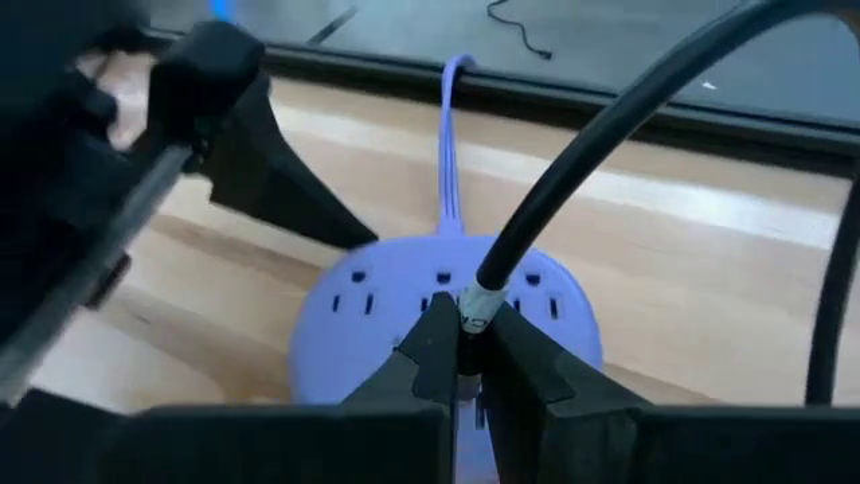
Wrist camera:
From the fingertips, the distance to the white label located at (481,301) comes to 2.5 centimeters.
